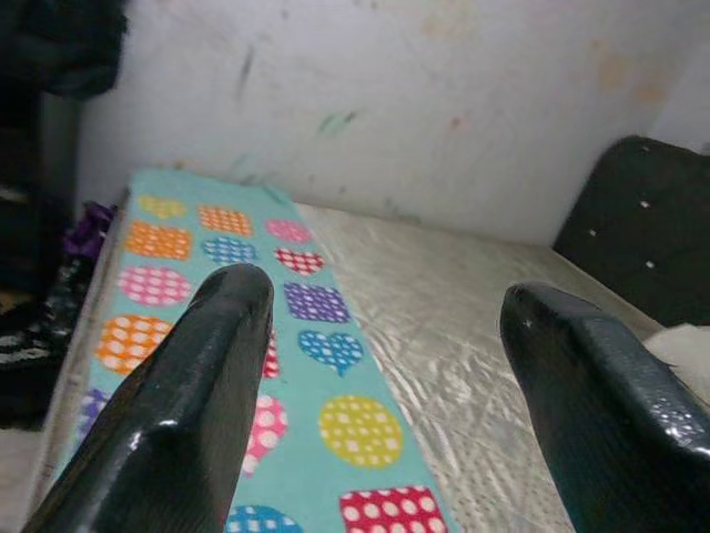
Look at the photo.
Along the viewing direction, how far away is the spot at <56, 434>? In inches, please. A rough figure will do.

Approximately 21 in.

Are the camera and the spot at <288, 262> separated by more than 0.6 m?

yes

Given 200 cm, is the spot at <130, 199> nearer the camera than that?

yes

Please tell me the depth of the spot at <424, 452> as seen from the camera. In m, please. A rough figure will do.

Somewhere near 0.66 m.

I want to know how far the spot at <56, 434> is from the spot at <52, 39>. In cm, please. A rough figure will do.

Roughly 70 cm in a straight line.

